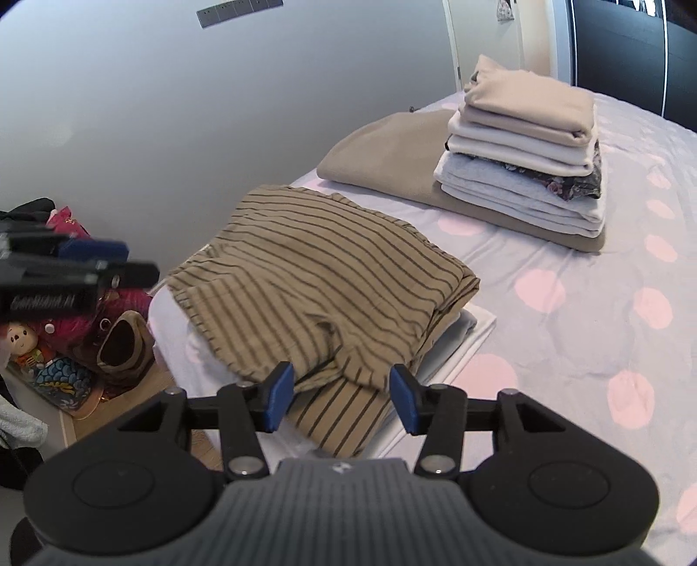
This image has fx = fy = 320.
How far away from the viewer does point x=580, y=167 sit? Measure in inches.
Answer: 11.1
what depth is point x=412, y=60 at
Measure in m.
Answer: 1.718
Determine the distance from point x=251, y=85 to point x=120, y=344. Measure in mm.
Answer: 1172
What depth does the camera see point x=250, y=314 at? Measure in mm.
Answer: 261
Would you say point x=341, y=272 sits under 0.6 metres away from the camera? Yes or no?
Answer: Yes.
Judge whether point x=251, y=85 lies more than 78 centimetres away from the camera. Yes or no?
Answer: Yes.
